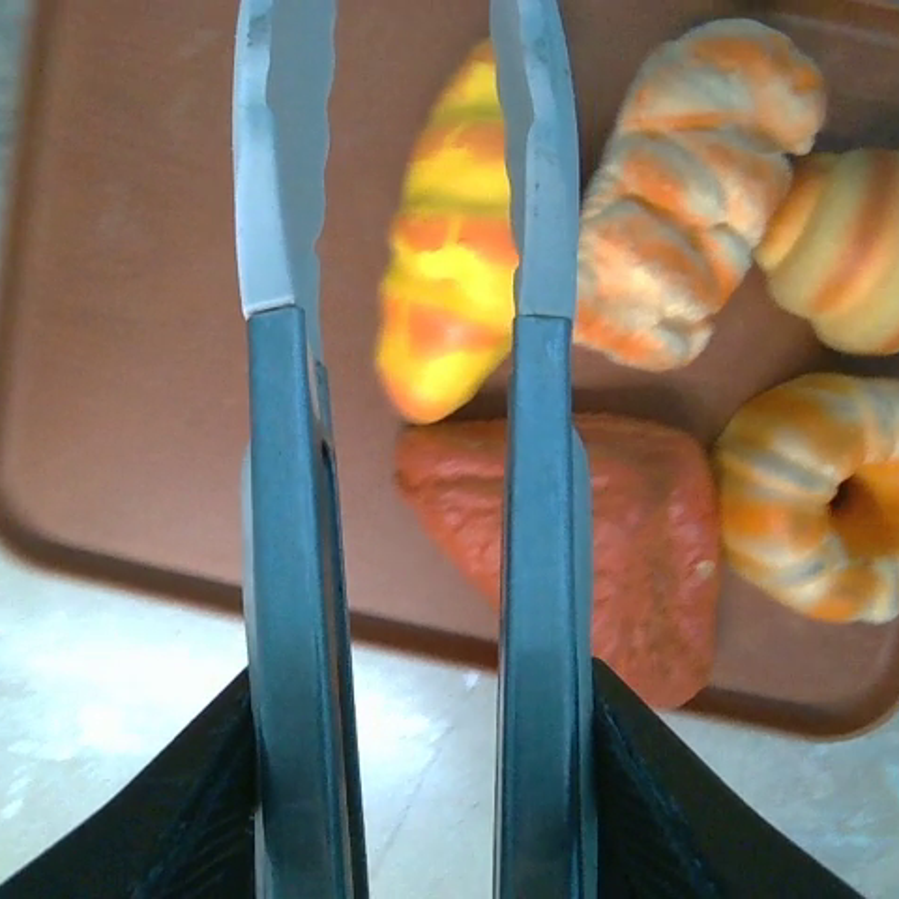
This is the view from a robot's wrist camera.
From the wrist camera view, is the brown tray at (117, 416) on the gripper's left side? Yes or no?

Yes.

Compute the distance along the gripper's forward axis from the finger tips to the brown tray at (117, 416). In millimetres, please. A rough figure will do.

192

